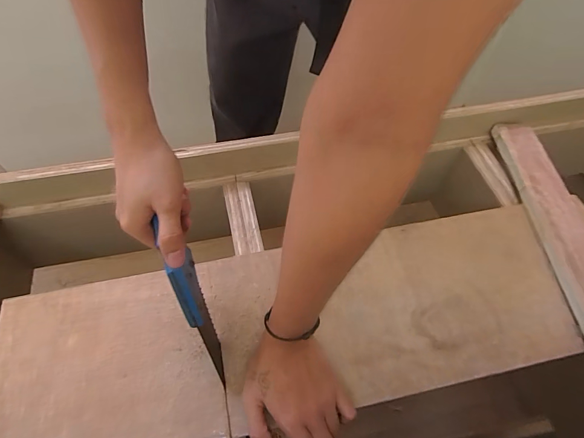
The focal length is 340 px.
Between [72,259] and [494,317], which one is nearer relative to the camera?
[494,317]

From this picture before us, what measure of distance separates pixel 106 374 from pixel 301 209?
306 millimetres

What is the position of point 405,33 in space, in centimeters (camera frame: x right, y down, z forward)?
(4.6, -7.4, 14.3)

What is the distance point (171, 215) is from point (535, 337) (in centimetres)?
41.9

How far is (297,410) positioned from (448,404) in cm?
53.8

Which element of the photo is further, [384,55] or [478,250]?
[478,250]

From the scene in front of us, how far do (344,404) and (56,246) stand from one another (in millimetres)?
578

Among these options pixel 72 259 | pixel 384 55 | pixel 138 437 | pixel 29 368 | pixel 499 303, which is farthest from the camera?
pixel 72 259

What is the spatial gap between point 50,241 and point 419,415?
2.615ft

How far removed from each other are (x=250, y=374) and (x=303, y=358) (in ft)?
0.191

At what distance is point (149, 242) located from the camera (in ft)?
1.012

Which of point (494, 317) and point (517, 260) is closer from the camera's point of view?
point (494, 317)

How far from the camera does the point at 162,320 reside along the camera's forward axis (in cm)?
39.6

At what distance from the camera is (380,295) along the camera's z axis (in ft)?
1.363

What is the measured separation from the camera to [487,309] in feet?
1.354

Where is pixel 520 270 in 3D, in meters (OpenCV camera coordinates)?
(0.295, 0.067, 0.442)

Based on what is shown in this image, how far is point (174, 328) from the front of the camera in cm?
39.0

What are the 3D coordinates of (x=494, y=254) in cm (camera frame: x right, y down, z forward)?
(26.9, 4.8, 45.5)

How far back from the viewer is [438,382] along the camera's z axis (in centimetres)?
37.4

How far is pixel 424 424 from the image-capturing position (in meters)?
0.671

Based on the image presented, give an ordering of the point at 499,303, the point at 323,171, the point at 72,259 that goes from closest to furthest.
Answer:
1. the point at 323,171
2. the point at 499,303
3. the point at 72,259

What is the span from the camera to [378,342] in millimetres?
389

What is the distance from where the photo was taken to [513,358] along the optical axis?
1.239 feet
